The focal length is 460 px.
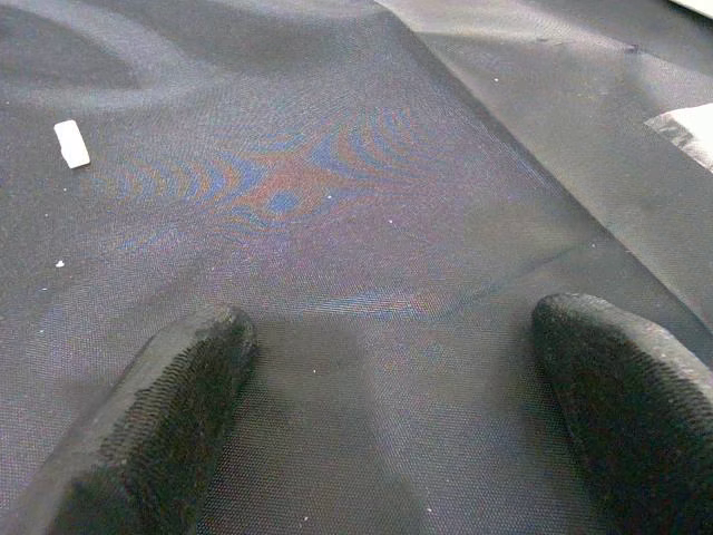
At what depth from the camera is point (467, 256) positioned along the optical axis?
4.69 inches

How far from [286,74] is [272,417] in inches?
5.03

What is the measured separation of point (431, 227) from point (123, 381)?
0.085 metres

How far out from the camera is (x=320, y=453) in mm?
88

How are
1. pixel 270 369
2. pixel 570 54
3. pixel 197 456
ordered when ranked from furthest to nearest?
pixel 570 54
pixel 270 369
pixel 197 456

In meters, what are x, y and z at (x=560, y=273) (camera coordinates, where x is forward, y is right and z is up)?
(0.116, 0.052, -0.002)

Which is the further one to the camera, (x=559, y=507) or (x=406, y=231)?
(x=406, y=231)

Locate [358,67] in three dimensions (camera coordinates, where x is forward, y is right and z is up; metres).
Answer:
(0.169, -0.001, 0.074)

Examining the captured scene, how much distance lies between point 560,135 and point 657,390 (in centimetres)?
10.6

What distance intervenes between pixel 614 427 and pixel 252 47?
0.175 meters

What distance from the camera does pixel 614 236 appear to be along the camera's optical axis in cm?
12.2

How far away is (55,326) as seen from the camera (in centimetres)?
10.7

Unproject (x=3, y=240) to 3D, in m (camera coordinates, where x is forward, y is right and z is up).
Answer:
(0.124, -0.098, 0.007)

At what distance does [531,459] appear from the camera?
87 millimetres

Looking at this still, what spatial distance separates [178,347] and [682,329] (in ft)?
0.357

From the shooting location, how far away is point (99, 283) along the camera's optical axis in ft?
0.374

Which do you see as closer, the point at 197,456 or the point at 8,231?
the point at 197,456

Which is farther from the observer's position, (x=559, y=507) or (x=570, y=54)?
(x=570, y=54)

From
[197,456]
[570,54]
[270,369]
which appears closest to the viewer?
[197,456]

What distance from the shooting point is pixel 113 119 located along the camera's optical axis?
0.154 m

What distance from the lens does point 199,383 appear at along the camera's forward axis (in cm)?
7.4

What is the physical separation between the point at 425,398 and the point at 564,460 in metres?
0.029

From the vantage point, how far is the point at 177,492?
0.067 m
